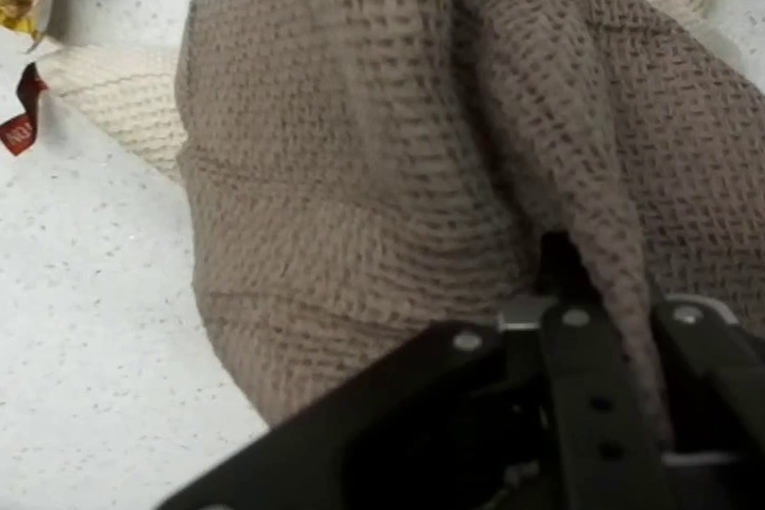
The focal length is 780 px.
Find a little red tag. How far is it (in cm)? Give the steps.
Pixel: (27, 122)
Edges: (8, 150), (42, 79)
Apparent size = √((42 − 8)² + (150 − 79)²) = 79 px
Actual size ≈ 2.9 cm
Depth = focal length × actual size / apparent size = 780 × 2.9 / 79 = 28.6 cm
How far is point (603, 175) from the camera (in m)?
0.14
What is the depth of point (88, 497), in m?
0.42
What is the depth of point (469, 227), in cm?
15.3
